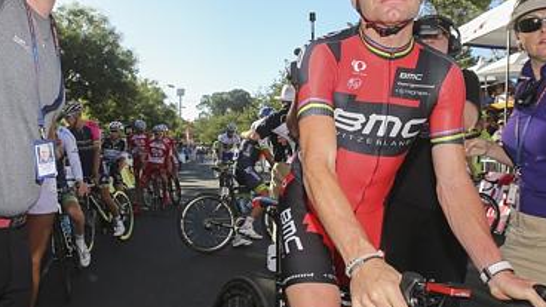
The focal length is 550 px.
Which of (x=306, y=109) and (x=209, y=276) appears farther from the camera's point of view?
(x=209, y=276)

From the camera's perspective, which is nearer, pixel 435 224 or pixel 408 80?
pixel 408 80

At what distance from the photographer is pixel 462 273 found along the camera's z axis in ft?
10.2

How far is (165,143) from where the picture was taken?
1605cm

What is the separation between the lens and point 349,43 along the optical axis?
7.41 feet

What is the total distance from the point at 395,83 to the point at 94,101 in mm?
53162

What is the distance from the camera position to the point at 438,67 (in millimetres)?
2295

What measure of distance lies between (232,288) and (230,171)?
7767mm

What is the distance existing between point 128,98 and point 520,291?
188ft

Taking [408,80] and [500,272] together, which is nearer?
[500,272]

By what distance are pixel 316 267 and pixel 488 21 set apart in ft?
20.9

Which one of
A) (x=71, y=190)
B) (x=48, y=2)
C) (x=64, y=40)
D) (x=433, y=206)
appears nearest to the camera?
(x=48, y=2)

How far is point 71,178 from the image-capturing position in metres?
7.08

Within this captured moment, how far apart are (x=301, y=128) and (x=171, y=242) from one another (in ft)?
28.4

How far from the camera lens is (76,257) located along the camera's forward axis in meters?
7.50

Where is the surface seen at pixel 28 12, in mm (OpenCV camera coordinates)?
(-854, -494, 1929)

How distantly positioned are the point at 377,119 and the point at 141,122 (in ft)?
51.5

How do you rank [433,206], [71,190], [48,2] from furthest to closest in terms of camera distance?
[71,190], [433,206], [48,2]

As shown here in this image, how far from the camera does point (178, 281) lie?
7173 mm

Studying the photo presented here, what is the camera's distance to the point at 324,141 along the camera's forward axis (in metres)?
1.98

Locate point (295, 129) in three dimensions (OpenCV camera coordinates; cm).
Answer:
(10, -10, 229)

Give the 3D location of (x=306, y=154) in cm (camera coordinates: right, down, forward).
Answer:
(12, 1, 197)

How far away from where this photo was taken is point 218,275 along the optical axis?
24.7 ft
